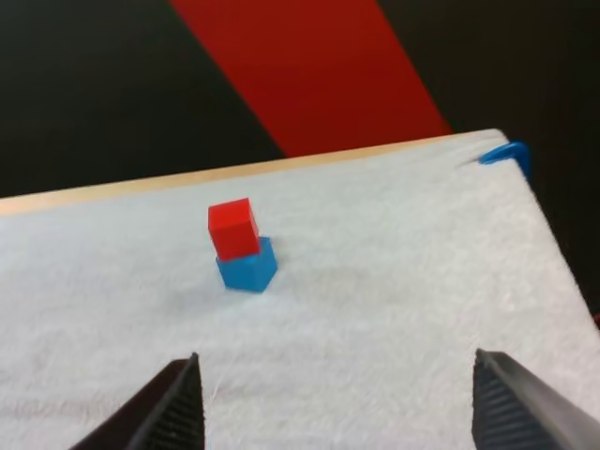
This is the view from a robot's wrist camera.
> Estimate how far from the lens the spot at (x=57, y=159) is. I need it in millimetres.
About 1072 mm.
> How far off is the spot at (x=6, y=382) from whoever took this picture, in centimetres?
Around 50.3 cm.
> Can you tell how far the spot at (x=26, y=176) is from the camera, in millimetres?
Its depth is about 1092 mm.
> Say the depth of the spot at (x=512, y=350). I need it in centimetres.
I'd say 43.1 cm.
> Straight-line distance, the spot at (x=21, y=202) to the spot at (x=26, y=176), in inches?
~13.5 in
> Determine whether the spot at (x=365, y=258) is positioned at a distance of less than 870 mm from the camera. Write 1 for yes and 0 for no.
1
